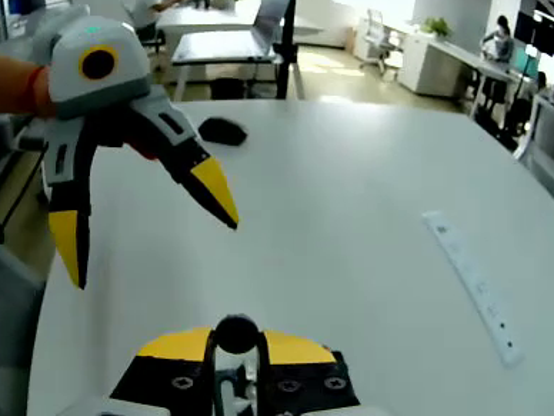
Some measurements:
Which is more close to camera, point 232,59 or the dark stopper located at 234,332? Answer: dark stopper located at 234,332
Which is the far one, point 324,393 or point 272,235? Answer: point 272,235
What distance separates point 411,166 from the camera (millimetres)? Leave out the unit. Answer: 617
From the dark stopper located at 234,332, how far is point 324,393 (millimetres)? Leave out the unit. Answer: 59
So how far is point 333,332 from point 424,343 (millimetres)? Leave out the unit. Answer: 125
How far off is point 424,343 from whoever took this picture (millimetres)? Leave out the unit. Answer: 321
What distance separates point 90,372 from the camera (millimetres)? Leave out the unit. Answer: 233
